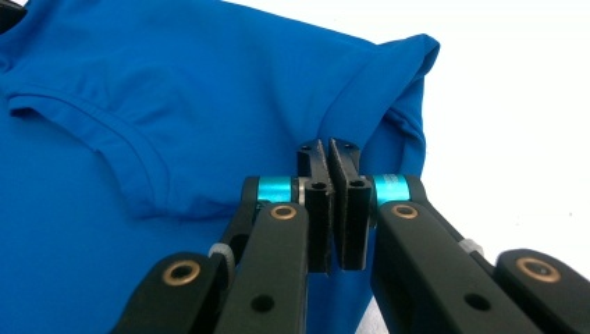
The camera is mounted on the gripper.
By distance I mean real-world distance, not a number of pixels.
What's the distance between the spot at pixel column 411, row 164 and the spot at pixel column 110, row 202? 13.3cm.
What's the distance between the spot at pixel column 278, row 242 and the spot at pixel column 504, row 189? 11.1cm.
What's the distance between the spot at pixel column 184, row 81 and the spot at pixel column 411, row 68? 12.2cm.
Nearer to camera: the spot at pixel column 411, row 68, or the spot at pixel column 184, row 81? The spot at pixel column 411, row 68.
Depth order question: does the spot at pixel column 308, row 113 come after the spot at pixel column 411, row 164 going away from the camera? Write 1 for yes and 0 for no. 1
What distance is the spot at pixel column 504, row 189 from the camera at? 12.5cm.
